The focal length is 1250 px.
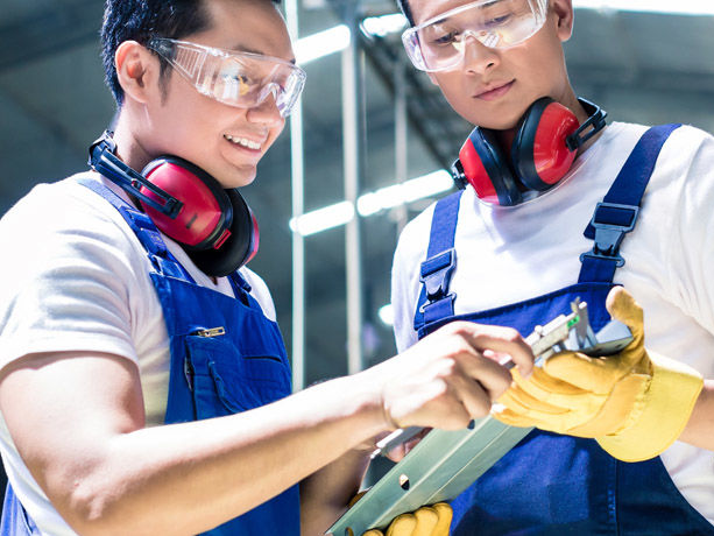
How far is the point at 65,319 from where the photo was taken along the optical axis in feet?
5.12

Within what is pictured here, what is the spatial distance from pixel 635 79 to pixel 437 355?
38.3 feet

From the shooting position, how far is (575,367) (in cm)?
146

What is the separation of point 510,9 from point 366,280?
514 centimetres

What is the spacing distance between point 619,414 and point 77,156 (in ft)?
28.6

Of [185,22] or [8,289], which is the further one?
[185,22]

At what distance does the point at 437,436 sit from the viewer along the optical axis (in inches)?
66.0

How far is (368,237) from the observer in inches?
485

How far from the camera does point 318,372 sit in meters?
16.2

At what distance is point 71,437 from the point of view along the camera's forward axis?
147 cm

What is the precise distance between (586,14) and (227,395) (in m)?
10.1

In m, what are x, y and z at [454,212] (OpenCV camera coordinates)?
(0.18, -0.10, 2.25)

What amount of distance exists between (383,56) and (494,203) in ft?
27.6

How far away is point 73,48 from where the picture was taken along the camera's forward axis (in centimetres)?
895

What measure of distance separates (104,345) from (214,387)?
287mm

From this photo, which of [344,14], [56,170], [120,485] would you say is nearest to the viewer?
[120,485]

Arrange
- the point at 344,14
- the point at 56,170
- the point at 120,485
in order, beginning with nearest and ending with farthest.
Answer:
1. the point at 120,485
2. the point at 344,14
3. the point at 56,170

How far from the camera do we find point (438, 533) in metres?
1.90

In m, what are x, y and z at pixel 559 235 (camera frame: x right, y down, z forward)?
(0.33, -0.05, 2.03)

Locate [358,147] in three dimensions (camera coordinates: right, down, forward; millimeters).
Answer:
(7, -666, 6939)

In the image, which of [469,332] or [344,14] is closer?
[469,332]

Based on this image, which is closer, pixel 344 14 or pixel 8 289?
pixel 8 289

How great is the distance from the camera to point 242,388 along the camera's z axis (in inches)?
73.8
